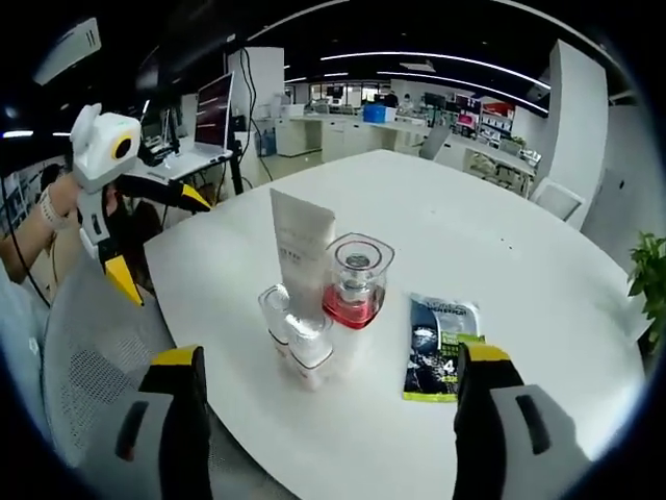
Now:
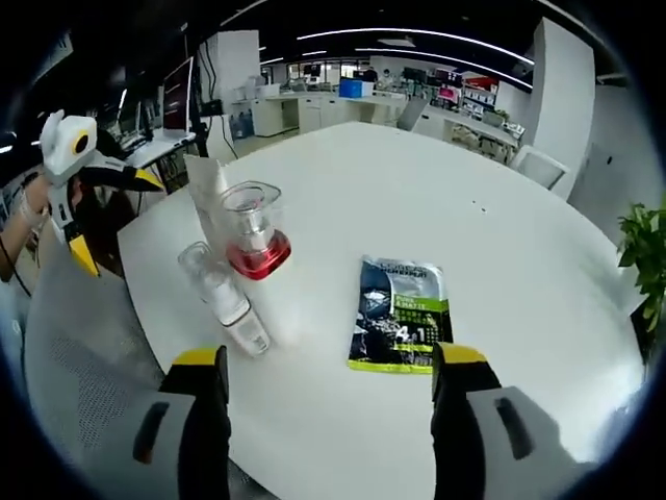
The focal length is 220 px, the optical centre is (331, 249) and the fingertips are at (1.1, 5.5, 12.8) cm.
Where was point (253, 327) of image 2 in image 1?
[328, 367]
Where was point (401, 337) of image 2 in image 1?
[447, 370]
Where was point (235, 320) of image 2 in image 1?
[319, 363]
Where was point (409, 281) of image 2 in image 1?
[452, 319]
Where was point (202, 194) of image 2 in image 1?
[287, 233]
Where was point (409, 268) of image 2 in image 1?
[451, 306]
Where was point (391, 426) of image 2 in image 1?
[438, 447]
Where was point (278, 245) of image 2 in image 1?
[376, 298]
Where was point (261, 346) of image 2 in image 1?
[325, 381]
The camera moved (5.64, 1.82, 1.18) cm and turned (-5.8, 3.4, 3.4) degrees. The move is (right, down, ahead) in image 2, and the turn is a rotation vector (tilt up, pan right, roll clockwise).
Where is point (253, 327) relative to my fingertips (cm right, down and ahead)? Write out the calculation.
Match in image 1: (328, 367)
Lens distortion: too large to triangulate
Estimated depth ≈ 16.3 cm
Right of the camera ≈ -6.3 cm
Down from the camera ≈ 6.3 cm
From the fingertips = (right, down, depth) - fingertips = (-6.3, 6.3, 16.3) - (1.1, 5.5, 12.8) = (-7.4, 0.8, 3.5) cm
Between the fingers? no
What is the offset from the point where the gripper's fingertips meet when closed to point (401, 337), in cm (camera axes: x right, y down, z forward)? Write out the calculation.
Match in image 1: (447, 370)
Lens distortion: too large to triangulate
Estimated depth ≈ 21.0 cm
Right of the camera ≈ 7.4 cm
Down from the camera ≈ 9.2 cm
From the fingertips = (right, down, depth) - fingertips = (7.4, 9.2, 21.0) - (1.1, 5.5, 12.8) = (6.3, 3.7, 8.2) cm
Between the fingers? no
